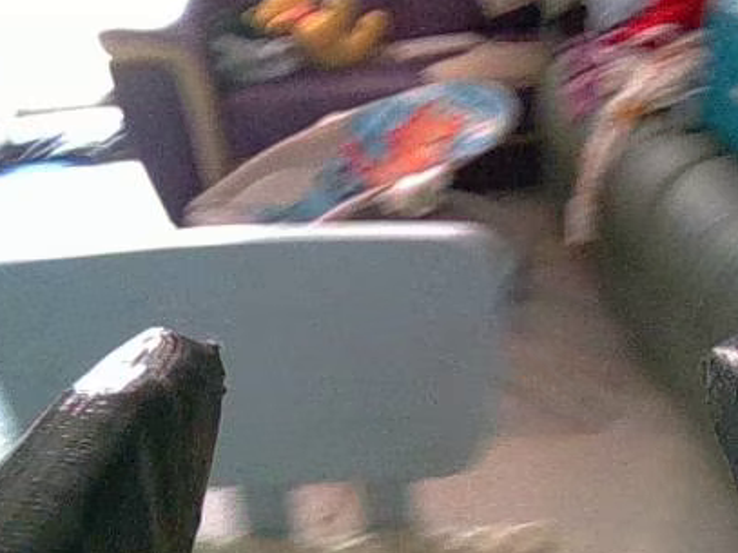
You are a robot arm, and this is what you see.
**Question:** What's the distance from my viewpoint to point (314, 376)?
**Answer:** 507 millimetres

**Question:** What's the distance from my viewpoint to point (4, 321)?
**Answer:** 501 millimetres

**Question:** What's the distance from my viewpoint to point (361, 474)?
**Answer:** 538 millimetres

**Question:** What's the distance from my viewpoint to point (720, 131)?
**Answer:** 979 millimetres

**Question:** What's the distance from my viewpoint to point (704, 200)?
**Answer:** 936 millimetres

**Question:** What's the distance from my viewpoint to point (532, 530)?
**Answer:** 555 millimetres

